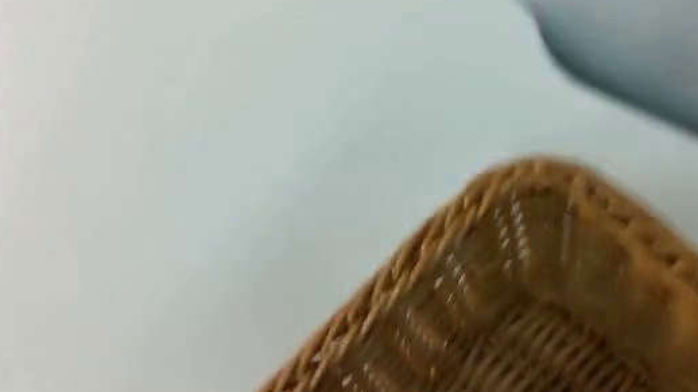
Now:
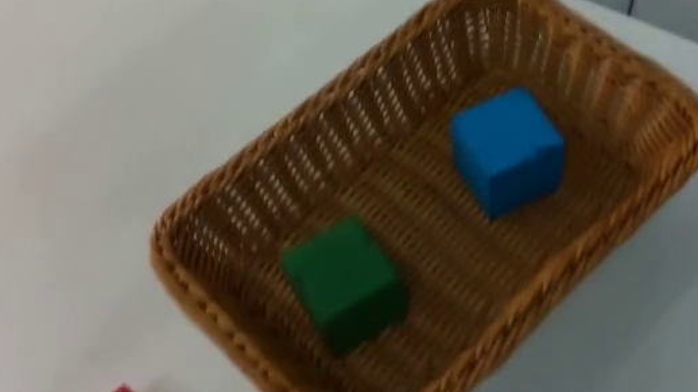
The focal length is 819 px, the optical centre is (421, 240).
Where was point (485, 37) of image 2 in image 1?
[526, 252]
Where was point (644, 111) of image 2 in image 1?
out of view
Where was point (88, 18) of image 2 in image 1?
out of view
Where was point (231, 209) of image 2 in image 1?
out of view
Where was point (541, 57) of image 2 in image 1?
[624, 291]
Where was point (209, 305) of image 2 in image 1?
out of view
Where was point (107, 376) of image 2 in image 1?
out of view
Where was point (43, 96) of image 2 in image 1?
out of view
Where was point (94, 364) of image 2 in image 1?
out of view
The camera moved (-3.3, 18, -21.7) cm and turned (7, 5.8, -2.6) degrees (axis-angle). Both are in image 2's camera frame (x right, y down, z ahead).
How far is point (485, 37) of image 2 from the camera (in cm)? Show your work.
Same point in image 1: (526, 252)
Lens distortion: small
Corrected for the turn = (526, 252) rotated by (-7, -5.8, 2.6) degrees = (440, 355)
Parallax in y = 355 - 37 = 318 px
Pixels from centre = 355 - 240 = 115 px
Depth = (focal length * move down - pixels from centre * move ahead) / parallax = (819 * 18 - 115 * (-21.7)) / 318 = (14742 - (-2495.5)) / 318 = 17237.5 / 318 = 54.2 cm
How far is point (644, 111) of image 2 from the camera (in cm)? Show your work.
Same point in image 1: out of view, so can't triangulate
Depth by eye ~ 49.3 cm
